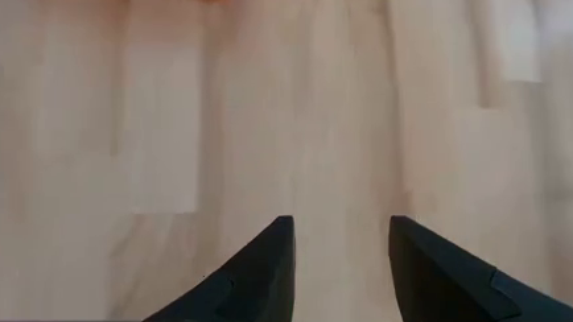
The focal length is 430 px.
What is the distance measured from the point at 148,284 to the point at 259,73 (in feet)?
0.48

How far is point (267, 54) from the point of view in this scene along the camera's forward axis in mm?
290

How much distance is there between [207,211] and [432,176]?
156 millimetres

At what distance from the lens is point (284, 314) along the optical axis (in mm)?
88

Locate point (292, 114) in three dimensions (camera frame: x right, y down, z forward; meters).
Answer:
(0.004, -0.031, 0.285)

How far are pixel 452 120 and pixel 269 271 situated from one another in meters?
0.27

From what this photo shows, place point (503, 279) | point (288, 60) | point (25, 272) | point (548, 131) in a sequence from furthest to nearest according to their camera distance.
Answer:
point (548, 131) → point (288, 60) → point (25, 272) → point (503, 279)

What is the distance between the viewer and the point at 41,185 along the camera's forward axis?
9.56 inches

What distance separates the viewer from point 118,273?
0.792 feet

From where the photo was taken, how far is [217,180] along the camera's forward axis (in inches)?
10.42

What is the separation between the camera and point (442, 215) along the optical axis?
0.29 meters

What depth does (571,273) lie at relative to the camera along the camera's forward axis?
0.31m

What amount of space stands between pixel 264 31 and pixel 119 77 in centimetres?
9.9

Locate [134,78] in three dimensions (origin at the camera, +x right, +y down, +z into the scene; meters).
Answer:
(-0.094, -0.051, 0.267)

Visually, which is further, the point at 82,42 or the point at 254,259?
the point at 82,42

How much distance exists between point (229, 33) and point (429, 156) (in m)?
0.16

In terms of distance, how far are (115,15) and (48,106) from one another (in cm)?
7.0

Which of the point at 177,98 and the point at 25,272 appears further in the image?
the point at 177,98

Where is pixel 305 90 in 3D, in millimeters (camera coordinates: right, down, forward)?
(13, -48, 291)

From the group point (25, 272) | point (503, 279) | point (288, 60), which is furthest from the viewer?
point (288, 60)

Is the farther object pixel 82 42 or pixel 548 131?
pixel 548 131

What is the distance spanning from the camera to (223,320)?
60mm

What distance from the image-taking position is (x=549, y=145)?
32.8cm
